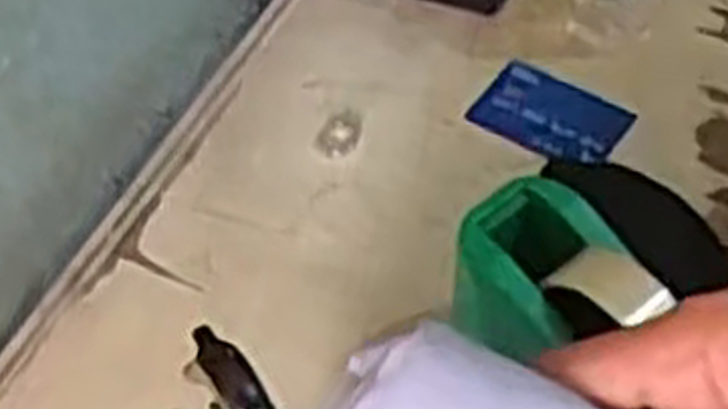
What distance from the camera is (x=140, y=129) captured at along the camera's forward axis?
897 millimetres

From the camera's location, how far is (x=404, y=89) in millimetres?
870

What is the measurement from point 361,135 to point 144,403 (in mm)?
193

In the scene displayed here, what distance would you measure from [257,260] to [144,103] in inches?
5.85

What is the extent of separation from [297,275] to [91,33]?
170 millimetres

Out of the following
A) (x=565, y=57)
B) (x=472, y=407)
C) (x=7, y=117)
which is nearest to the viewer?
(x=472, y=407)

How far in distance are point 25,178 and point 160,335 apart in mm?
116

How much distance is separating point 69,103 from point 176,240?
95 mm

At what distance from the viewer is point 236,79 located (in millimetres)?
899

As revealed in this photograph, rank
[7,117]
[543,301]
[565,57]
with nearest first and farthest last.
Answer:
1. [543,301]
2. [7,117]
3. [565,57]

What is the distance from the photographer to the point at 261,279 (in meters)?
0.788

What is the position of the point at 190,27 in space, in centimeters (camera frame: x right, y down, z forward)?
(-10.2, -10.5, 91.9)

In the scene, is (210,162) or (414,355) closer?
(414,355)

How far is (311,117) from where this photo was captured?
0.866 metres

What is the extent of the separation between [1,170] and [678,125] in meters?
0.353

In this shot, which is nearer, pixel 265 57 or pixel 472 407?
pixel 472 407

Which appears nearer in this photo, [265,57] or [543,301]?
[543,301]

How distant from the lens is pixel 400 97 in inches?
34.10

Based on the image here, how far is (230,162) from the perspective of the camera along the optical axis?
0.852 metres

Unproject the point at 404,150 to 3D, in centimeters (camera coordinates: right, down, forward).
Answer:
(2.2, -3.0, 83.8)

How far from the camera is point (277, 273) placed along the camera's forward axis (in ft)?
2.592

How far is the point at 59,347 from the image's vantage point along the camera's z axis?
77.9 cm

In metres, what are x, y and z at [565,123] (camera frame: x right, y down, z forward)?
(0.110, -0.044, 0.831)
